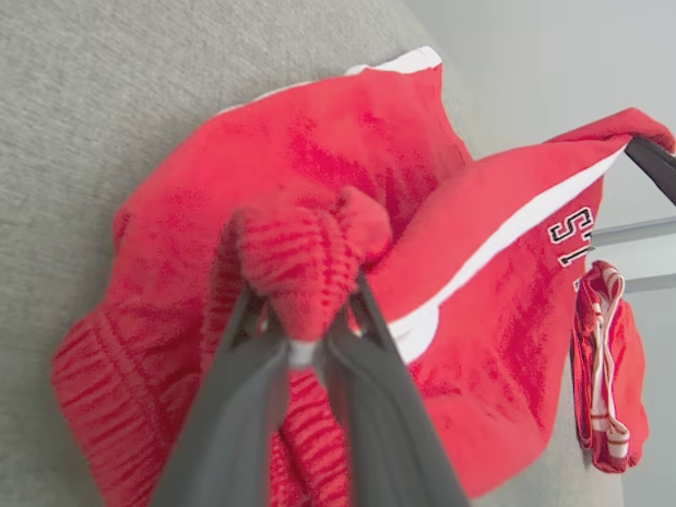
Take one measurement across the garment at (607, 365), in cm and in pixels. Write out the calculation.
Physical size: about 18.0 cm
Endpoints: (603, 261), (613, 473)
Size in the image = sqrt((613 - 603)^2 + (473 - 261)^2) = 212 px
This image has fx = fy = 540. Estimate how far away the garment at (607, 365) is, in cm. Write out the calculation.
Distance = focal length * physical size / size in the image = 540 * 18.0 / 212 = 45.8 cm
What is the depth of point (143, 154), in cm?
16.0
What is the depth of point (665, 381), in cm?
113.8
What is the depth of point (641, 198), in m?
1.08
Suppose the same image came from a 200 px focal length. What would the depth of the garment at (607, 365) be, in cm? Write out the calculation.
Distance = focal length * physical size / size in the image = 200 * 18.0 / 212 = 17.0 cm
